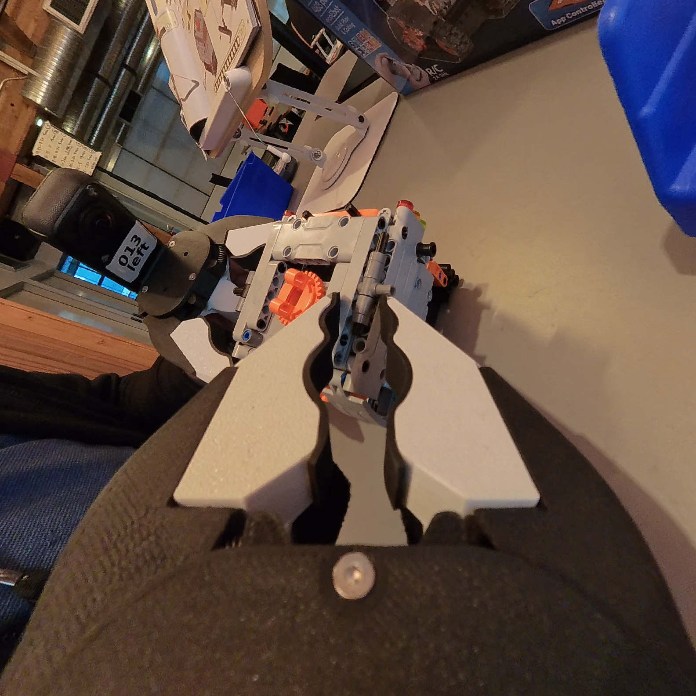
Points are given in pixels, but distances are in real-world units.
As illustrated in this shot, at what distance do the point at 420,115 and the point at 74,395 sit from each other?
0.484 meters

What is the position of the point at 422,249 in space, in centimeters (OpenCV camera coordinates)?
(3.7, -4.8, 16.7)

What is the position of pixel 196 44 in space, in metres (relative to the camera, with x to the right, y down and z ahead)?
(-0.178, -0.361, 0.406)

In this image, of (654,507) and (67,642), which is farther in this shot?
(654,507)

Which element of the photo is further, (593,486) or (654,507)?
(654,507)

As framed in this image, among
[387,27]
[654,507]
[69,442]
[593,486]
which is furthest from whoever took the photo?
[69,442]

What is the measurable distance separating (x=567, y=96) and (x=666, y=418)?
0.681 ft

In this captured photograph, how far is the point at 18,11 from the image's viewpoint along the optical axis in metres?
3.602

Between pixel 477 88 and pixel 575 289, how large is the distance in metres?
0.242

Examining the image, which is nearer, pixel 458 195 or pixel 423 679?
pixel 423 679

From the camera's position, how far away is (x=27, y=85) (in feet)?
11.829

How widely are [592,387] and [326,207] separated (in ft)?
1.446

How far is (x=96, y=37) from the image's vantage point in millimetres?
3845

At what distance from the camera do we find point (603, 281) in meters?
0.161

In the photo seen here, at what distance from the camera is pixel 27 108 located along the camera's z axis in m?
4.025

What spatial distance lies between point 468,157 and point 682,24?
0.675 ft

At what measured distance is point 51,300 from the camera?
4.642 meters

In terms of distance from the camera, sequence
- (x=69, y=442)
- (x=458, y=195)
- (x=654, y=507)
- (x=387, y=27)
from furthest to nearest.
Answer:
1. (x=69, y=442)
2. (x=387, y=27)
3. (x=458, y=195)
4. (x=654, y=507)

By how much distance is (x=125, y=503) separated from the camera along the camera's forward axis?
0.065m

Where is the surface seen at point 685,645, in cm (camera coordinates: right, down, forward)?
(4.5, 3.9, 4.7)

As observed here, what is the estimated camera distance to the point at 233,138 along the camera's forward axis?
1.676 ft

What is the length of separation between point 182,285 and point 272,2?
561.8 centimetres

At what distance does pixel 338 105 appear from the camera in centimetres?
43.9
